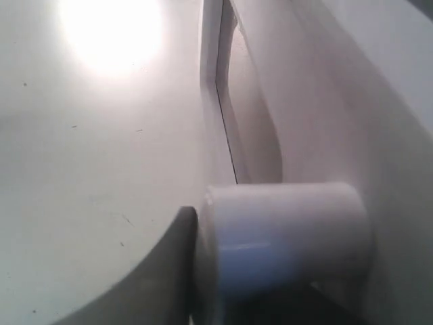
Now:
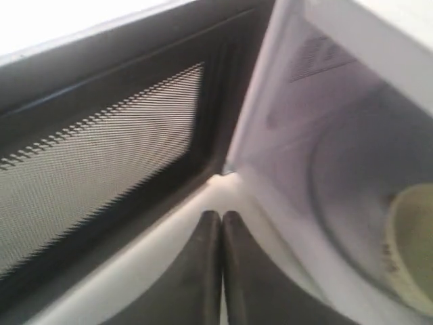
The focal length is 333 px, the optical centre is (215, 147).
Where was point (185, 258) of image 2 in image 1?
on the gripper
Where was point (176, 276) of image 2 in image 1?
on the gripper
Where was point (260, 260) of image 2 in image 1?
on the gripper
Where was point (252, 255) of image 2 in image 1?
on the gripper
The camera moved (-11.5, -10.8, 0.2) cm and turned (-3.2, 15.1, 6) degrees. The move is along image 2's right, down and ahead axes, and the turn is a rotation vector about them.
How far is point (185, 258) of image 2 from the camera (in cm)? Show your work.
In image 1: it moves with the camera, so can't triangulate
Depth by eye ≈ 8.6 cm
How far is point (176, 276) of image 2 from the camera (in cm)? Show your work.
In image 1: it moves with the camera, so can't triangulate
Depth by eye ≈ 7.7 cm
